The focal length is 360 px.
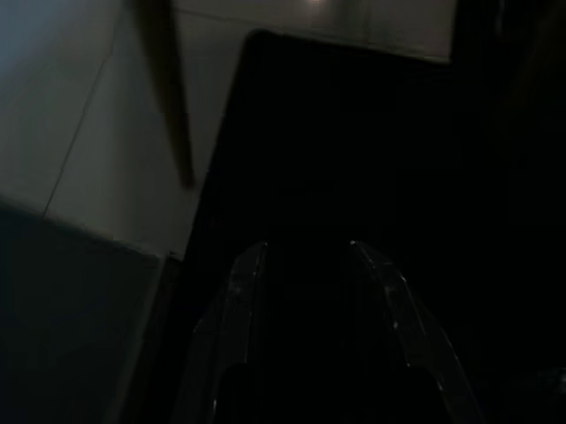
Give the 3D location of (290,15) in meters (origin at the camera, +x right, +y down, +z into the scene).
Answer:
(0.012, -0.472, 0.866)

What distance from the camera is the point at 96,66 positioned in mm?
909

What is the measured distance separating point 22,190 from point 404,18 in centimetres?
96.9

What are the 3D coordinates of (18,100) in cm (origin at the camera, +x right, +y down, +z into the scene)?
(-65.3, -27.1, 87.7)

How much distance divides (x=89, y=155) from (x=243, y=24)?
475mm

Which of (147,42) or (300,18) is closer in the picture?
(147,42)

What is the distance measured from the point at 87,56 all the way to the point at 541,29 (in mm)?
969

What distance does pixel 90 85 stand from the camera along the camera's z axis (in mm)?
893

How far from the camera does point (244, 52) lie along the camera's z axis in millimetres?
840

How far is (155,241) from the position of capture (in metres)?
0.76

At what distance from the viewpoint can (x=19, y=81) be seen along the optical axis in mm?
894

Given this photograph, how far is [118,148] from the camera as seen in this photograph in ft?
2.75

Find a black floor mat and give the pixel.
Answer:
(355, 149)

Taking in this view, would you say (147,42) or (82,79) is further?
(82,79)

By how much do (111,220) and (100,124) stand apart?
0.25 m

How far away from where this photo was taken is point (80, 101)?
0.88 meters

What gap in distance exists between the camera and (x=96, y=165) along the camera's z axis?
32.50 inches
